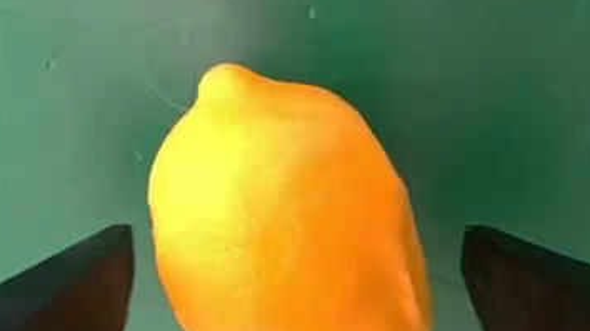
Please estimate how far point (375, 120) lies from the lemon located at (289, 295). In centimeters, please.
roughly 5.0 centimetres
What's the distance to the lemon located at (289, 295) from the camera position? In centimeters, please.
roughly 8.9 centimetres
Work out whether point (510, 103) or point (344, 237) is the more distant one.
point (510, 103)
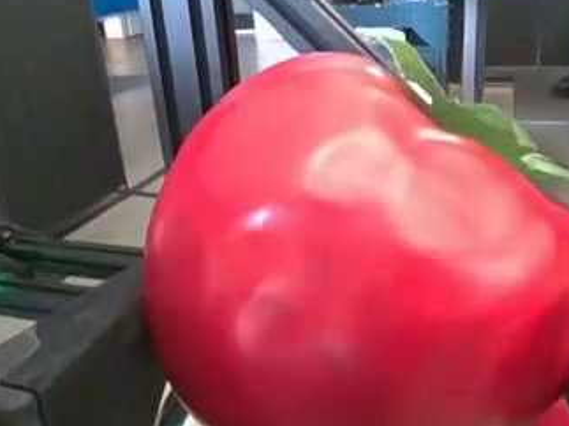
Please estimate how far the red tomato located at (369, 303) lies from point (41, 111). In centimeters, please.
roughly 259.2 centimetres
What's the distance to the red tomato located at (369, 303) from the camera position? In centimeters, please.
roughly 7.1 centimetres
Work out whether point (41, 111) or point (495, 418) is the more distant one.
point (41, 111)
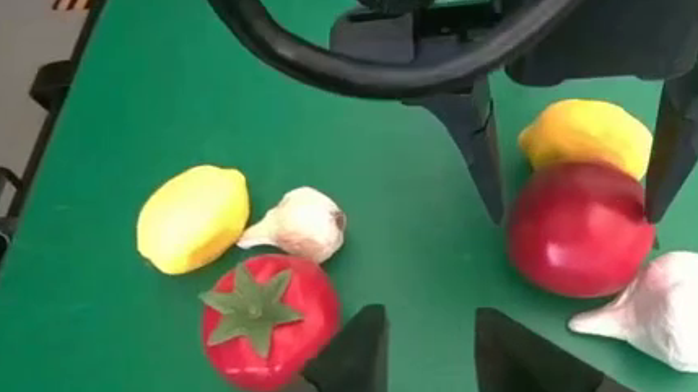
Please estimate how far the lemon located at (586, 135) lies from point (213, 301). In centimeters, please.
roughly 20.3 centimetres
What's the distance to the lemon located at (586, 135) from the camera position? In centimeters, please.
roughly 27.0 centimetres
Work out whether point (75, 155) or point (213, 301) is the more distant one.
point (75, 155)
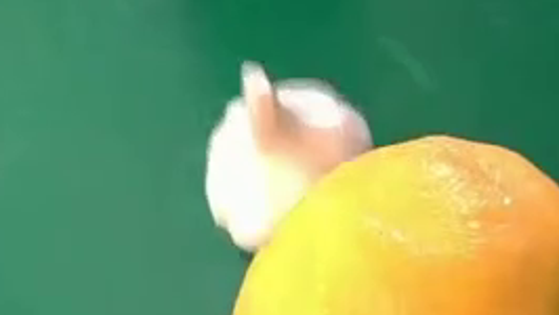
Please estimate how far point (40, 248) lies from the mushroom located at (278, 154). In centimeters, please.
roughly 6.6 centimetres
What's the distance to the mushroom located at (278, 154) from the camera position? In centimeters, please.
roughly 12.7 centimetres
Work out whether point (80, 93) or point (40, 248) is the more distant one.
point (80, 93)
